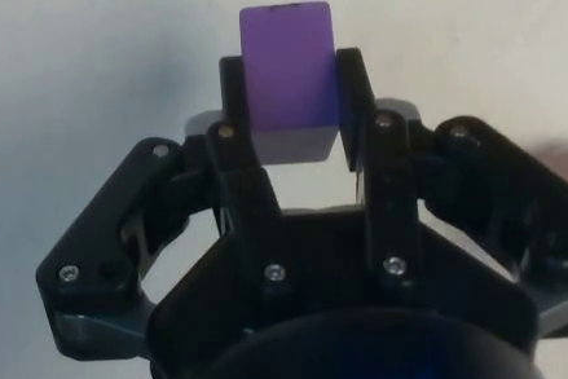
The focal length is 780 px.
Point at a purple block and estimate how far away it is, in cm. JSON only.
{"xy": [287, 47], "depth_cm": 20.9}
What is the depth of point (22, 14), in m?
0.33
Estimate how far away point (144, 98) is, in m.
0.35
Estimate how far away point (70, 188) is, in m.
0.37
